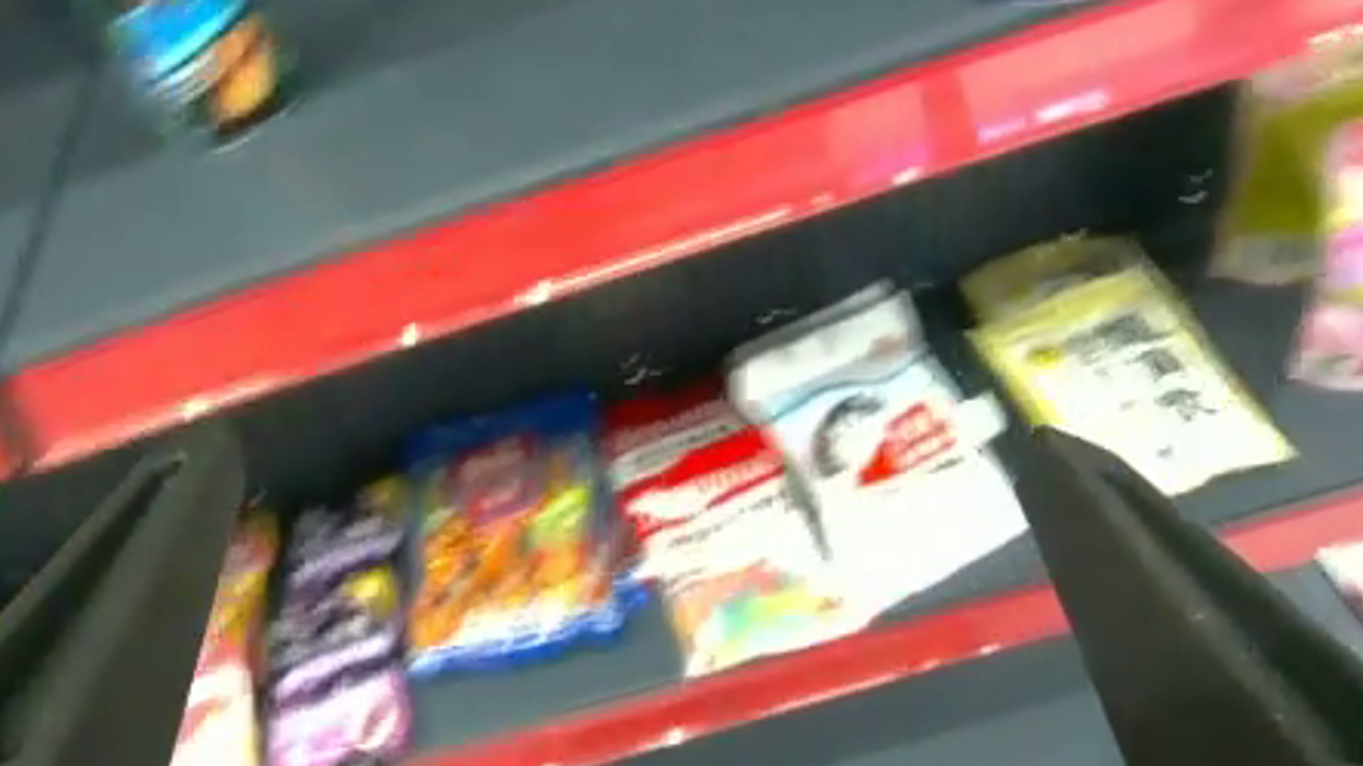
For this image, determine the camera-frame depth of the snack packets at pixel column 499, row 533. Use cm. 77.4 cm.
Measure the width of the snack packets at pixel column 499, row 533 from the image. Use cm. That'd be about 16.2 cm.
